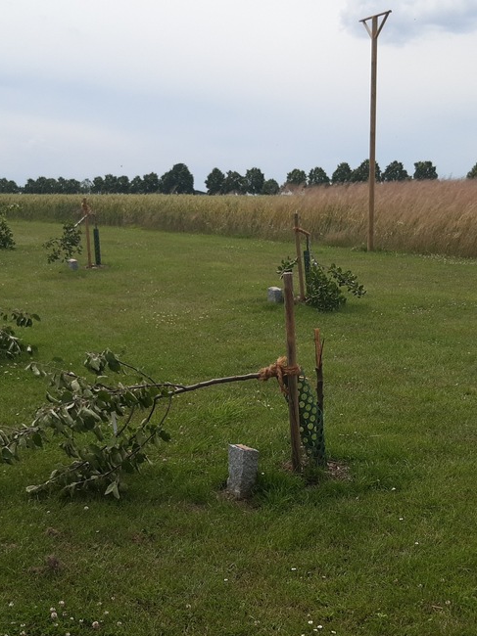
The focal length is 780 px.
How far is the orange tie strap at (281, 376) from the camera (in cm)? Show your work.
Endpoints: (257, 372), (288, 391)
Real span ≈ 23.2 cm
Span in the image = √((288 − 257)² + (391 − 372)²) = 36 px
Depth = focal length × real span ÷ span in the image = 780 × 23.2 ÷ 36 = 502.7 cm
